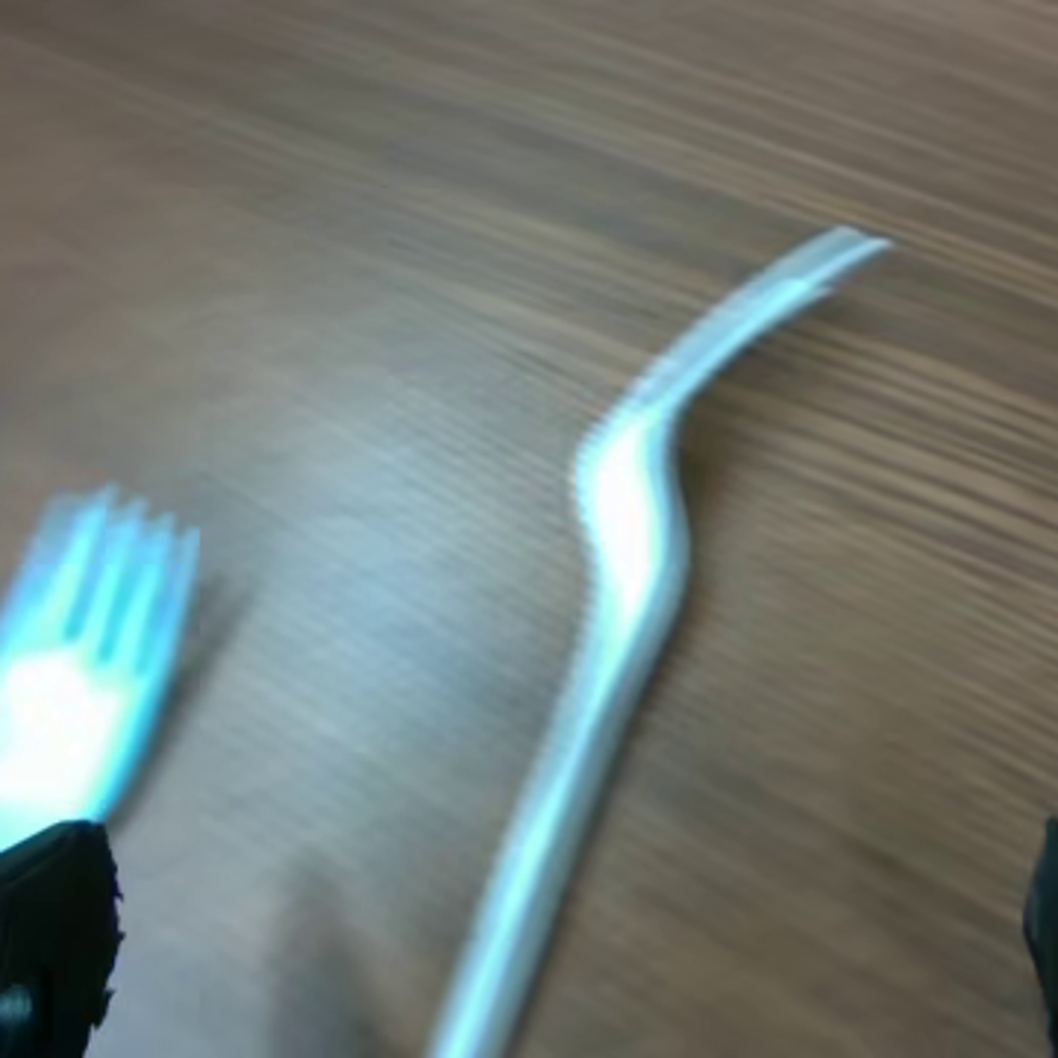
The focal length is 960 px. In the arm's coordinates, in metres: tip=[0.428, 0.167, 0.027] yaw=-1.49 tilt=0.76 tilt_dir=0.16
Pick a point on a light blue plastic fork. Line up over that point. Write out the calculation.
Light blue plastic fork: at (42, 730)
Where the gripper would land: (591, 856)
Gap right in the picture ~ -0.081 m
Gap up in the picture ~ 0.018 m
Picture right, in the arm's axes = (cos(yaw), sin(yaw)) = (cos(-1.49), sin(-1.49)) = (0.081, -0.997)
Picture up, in the arm's axes = (-sin(yaw), cos(yaw)) = (0.997, 0.081)
Move = gap right * picture right + gap up * picture up = -0.081 * (0.081, -0.997) + 0.018 * (0.997, 0.081) = (0.011, 0.082) m
New position = tip + move = (0.428, 0.167) + (0.011, 0.082) = (0.439, 0.249) m
Distance to move = sqrt(0.011**2 + 0.082**2) = 0.083 m
Lined up before moving (within 0.02 m)? 0.083 >= 0.02, so no
